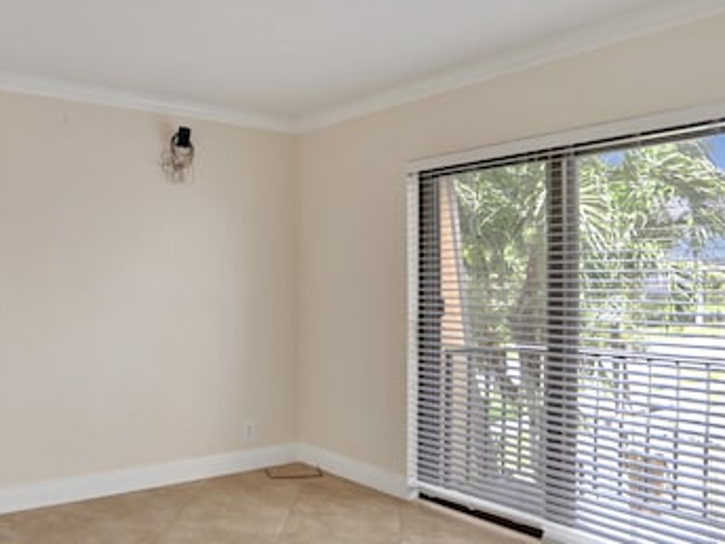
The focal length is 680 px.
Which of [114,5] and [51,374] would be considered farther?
[51,374]

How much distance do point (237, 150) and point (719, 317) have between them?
9.66 feet

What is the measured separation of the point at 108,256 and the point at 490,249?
2.20 m

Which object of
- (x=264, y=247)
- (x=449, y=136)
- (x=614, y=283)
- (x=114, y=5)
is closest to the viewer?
(x=114, y=5)

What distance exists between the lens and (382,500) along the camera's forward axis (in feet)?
13.3

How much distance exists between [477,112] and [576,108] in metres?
0.57

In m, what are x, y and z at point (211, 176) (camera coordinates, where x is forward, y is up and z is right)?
(4.43, 0.63, -1.01)

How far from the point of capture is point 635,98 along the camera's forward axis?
125 inches

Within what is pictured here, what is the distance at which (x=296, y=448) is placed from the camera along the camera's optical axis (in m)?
4.83

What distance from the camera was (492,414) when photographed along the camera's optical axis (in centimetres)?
374

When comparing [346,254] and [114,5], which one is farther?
[346,254]

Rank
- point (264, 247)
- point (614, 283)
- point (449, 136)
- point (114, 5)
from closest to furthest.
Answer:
point (114, 5) → point (614, 283) → point (449, 136) → point (264, 247)

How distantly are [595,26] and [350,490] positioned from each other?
9.34ft

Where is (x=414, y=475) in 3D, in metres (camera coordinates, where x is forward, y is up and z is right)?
(4.10, -1.20, 0.28)

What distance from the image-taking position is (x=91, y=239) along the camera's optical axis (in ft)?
12.7

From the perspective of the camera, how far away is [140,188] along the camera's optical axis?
13.4 feet

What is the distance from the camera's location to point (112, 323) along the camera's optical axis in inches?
156

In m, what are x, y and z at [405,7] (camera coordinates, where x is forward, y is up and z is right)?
(2.93, 1.10, 0.16)

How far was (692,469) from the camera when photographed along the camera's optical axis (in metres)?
3.00

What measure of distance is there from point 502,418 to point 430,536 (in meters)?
0.71

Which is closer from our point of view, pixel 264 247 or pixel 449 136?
pixel 449 136

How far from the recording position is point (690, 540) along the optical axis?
2.98 metres

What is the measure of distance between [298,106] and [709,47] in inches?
92.8
